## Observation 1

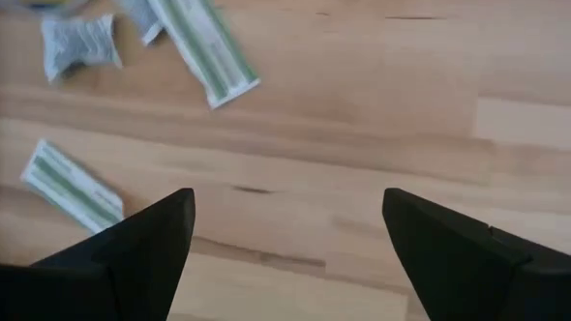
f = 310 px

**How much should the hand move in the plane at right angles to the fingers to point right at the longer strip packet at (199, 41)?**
left: 4.8 centimeters, up: 5.3 centimeters

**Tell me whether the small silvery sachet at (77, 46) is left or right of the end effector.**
left

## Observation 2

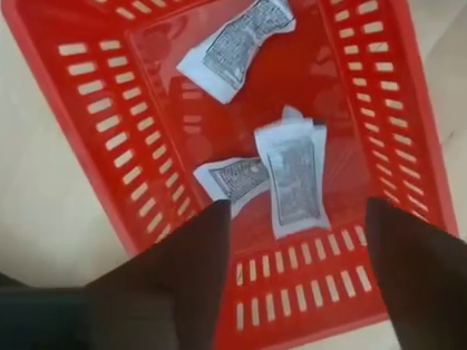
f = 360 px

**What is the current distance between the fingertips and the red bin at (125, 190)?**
7.3 centimeters

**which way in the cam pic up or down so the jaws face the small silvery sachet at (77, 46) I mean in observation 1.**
up

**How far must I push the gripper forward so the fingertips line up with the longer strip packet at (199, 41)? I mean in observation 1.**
9.9 centimeters

